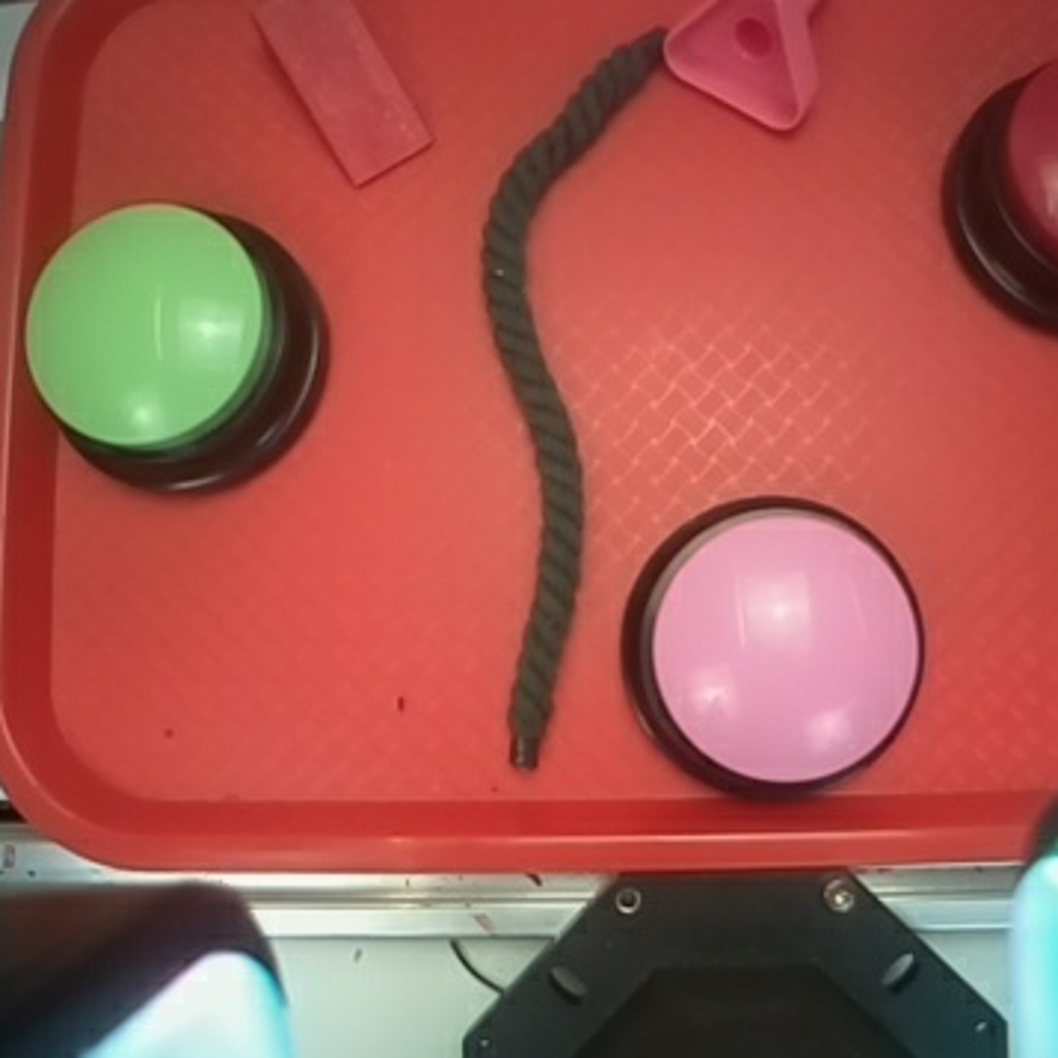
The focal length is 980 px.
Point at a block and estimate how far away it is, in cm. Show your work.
Position in the image: (345, 78)
Edges: (299, 102), (381, 54)
Apparent span = √((381 - 299)² + (102 - 54)²) = 95 px
Physical span ≈ 3.0 cm
Distance = focal length × physical span / apparent span = 980 × 3.0 / 95 = 30.9 cm
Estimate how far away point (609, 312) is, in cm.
30.3
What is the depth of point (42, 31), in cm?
29.7
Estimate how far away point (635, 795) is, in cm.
29.2
